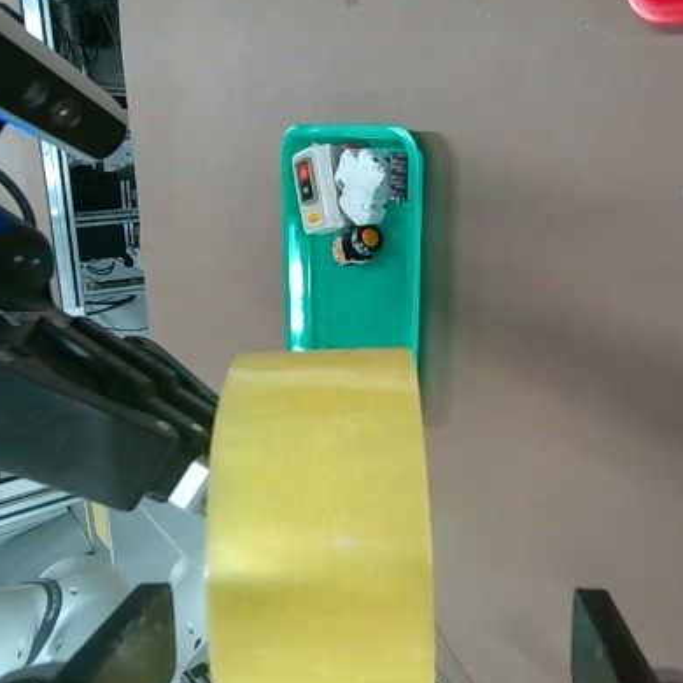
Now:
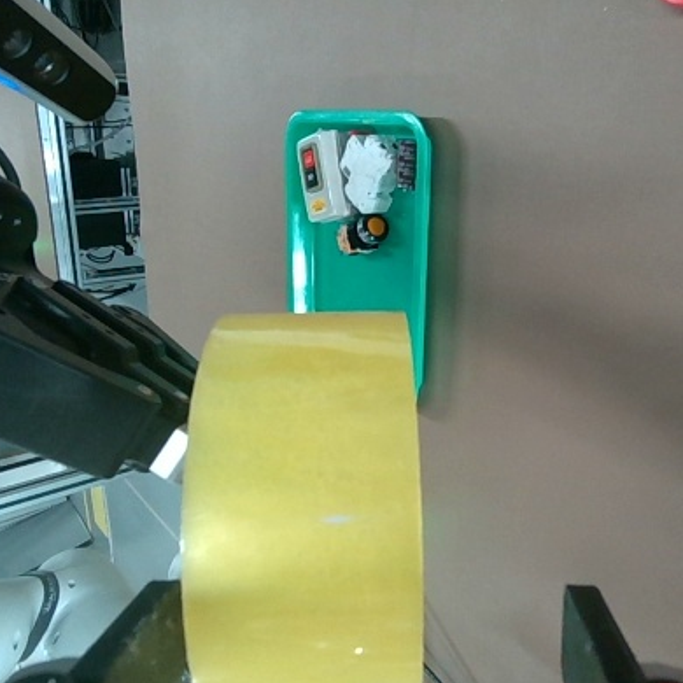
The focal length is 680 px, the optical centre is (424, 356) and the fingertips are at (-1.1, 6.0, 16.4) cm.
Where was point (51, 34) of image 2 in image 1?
[66, 82]
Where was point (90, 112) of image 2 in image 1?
[101, 151]
